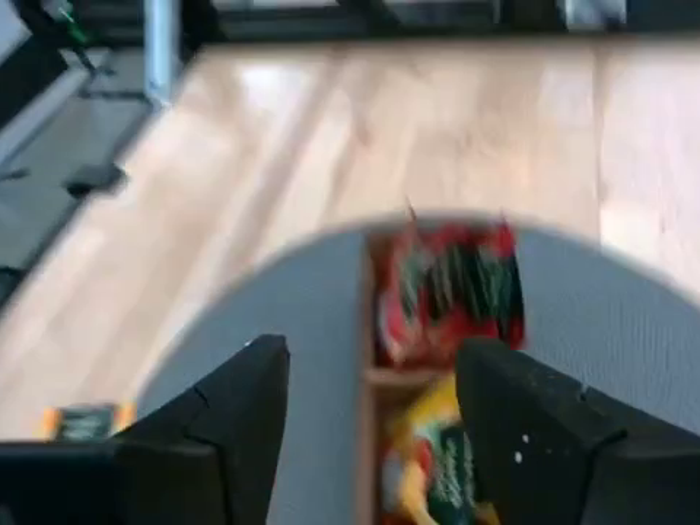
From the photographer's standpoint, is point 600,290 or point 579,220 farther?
point 579,220

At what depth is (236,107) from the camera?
18.48 inches

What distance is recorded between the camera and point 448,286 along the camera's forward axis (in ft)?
0.722

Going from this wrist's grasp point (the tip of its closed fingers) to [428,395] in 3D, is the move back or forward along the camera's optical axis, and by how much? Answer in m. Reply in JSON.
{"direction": "forward", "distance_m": 0.116}

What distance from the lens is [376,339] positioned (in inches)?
9.64

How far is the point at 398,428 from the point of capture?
0.226m

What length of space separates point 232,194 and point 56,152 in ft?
6.788

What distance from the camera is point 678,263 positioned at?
0.971ft

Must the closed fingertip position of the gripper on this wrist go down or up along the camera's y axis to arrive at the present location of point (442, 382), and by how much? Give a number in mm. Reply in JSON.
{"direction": "down", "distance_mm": 37}

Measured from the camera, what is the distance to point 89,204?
41.5cm

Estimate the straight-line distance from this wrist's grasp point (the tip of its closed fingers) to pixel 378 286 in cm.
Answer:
15.3

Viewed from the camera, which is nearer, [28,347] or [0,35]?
[28,347]

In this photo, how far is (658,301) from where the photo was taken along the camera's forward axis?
0.922 feet

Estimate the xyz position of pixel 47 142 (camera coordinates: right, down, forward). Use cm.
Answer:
(-138.9, -55.2, 207.8)

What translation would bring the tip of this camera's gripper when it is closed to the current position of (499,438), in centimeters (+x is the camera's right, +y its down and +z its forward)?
(2.2, 1.2, -2.5)

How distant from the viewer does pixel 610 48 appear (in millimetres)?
431

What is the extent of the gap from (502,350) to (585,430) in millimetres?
31

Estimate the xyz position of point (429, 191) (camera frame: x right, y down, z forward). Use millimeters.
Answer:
(60, -54, 363)

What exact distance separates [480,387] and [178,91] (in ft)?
1.680

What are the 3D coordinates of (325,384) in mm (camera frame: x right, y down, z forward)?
(-15, 72, 280)

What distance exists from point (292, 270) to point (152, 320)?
10.6 cm

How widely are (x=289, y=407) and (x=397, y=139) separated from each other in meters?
0.241

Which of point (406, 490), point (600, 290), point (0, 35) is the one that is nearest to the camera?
point (406, 490)

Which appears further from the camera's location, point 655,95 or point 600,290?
point 655,95

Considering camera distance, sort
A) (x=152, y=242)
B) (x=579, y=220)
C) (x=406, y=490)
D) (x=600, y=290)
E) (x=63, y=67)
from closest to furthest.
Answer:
(x=406, y=490) < (x=600, y=290) < (x=579, y=220) < (x=152, y=242) < (x=63, y=67)

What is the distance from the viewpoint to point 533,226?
1.073 feet

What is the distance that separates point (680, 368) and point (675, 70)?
0.901 feet
